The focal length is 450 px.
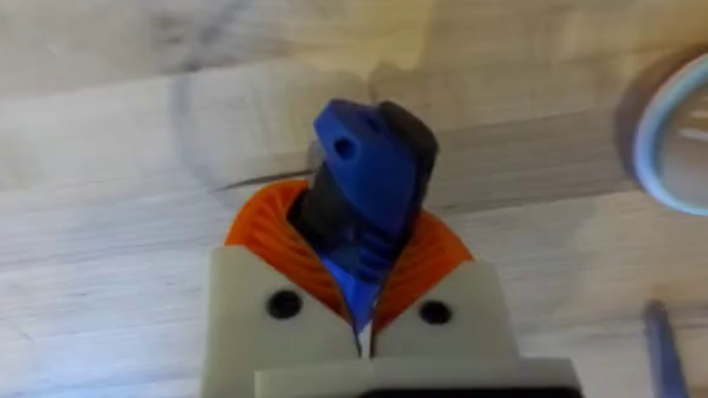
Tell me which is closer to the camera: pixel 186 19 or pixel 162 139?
pixel 186 19

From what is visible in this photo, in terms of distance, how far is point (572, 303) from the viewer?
0.26 metres

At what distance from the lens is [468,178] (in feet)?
0.79

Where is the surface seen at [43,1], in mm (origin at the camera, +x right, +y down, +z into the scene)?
(-147, -94, 214)

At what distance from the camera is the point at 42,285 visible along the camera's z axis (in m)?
0.27

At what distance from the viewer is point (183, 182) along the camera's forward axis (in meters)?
0.24

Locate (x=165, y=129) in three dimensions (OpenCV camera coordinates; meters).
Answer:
(-0.097, -0.036, 0.235)

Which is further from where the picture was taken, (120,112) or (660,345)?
(660,345)

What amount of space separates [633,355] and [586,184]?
0.393 ft

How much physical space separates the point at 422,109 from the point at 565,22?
0.08 m

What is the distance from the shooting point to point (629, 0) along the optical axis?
0.20m

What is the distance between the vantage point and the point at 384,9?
0.21 metres

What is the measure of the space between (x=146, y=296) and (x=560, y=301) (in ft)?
0.80

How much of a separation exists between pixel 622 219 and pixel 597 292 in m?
0.05

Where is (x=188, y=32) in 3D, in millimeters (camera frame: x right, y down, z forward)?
(-80, -80, 217)

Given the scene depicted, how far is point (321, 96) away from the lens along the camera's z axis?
0.23 meters

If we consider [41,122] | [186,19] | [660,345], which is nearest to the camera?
[186,19]

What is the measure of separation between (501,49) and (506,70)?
10 millimetres

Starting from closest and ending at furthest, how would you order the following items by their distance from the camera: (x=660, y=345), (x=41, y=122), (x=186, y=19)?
1. (x=186, y=19)
2. (x=41, y=122)
3. (x=660, y=345)

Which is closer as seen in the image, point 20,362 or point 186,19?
point 186,19

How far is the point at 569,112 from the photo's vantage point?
0.23 m

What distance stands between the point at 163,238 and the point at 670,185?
0.27m

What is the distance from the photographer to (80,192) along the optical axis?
248mm
